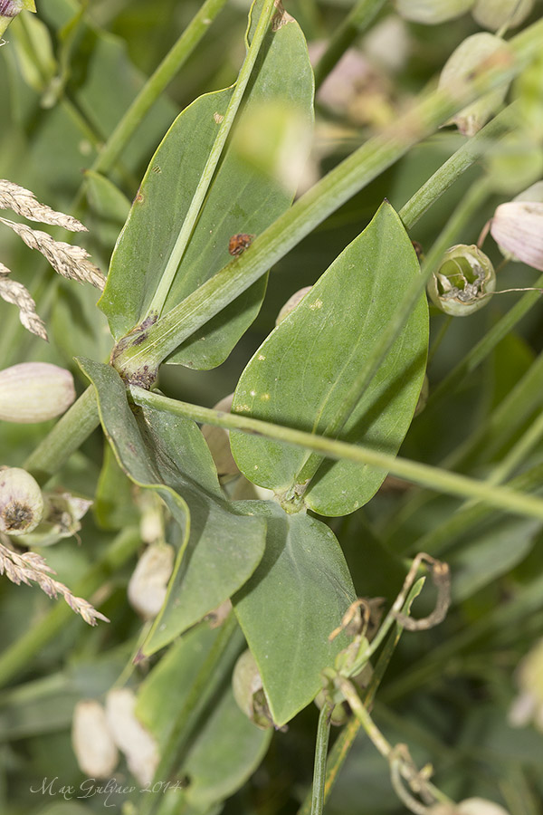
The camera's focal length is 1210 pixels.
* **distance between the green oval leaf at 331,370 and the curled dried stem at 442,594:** 42 mm.
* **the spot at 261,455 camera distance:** 196 mm.
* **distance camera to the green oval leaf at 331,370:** 195 mm.
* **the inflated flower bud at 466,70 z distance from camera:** 216 mm.
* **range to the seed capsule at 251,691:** 212 mm.
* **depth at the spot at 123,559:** 265 mm.
